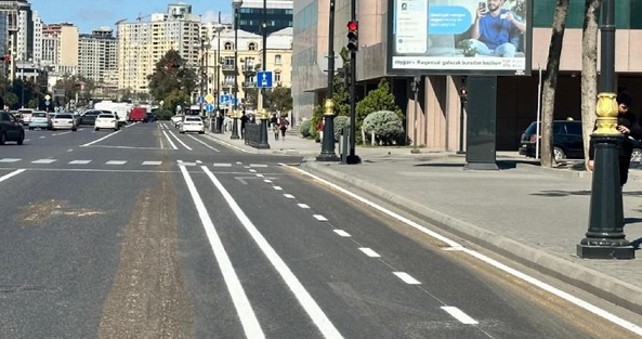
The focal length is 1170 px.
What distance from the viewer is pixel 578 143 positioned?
1700 inches

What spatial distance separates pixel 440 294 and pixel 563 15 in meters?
23.5

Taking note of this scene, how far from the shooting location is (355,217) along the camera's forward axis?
62.9 feet

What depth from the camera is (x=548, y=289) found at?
38.3ft

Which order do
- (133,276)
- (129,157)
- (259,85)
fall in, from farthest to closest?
(259,85) → (129,157) → (133,276)

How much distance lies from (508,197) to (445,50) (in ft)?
41.0

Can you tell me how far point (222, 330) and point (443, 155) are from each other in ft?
128

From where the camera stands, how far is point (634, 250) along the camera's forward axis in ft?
43.9

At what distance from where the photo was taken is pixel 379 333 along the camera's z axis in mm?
9002

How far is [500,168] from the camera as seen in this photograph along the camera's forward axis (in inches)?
1374

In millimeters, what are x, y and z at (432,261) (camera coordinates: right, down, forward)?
(1289, 1064, 13609)

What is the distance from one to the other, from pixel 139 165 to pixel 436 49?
31.0 feet

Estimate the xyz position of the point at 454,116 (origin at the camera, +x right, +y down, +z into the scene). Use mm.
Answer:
(5784, -2308, 51003)

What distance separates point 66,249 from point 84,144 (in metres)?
40.0

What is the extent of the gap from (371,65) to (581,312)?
176ft

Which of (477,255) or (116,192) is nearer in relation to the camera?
(477,255)

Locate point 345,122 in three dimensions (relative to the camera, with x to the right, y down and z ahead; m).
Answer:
(1.27, -2.39, 59.95)

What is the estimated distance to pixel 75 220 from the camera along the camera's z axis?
17.2 m

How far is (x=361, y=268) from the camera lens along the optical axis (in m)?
12.8

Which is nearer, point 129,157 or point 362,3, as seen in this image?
point 129,157

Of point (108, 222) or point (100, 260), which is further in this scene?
point (108, 222)

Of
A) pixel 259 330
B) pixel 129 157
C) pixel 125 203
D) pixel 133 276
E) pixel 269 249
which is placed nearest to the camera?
pixel 259 330

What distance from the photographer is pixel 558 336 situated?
9160mm
